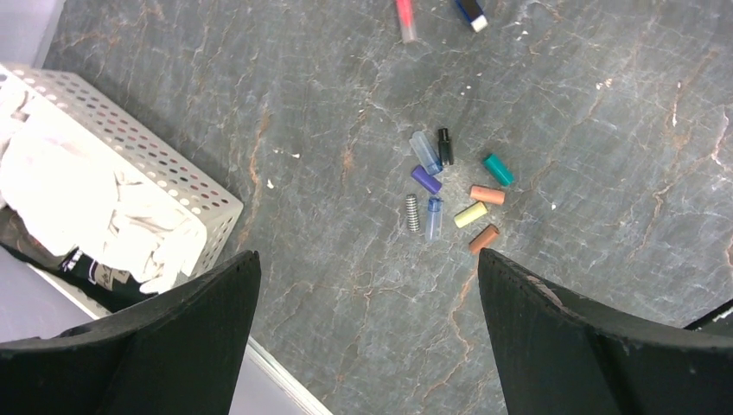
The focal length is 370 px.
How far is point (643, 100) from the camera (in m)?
0.298
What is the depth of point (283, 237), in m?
0.428
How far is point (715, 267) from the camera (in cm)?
31.6
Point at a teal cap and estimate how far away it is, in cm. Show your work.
Position in the image: (494, 166)
Edge pixels: (487, 157), (510, 183)
Span in the image = sqrt((510 - 487)^2 + (183 - 157)^2) = 35 px
Real span ≈ 3.1 cm
Distance from the camera = focal length * real span / span in the image = 370 * 3.1 / 35 = 32.8 cm
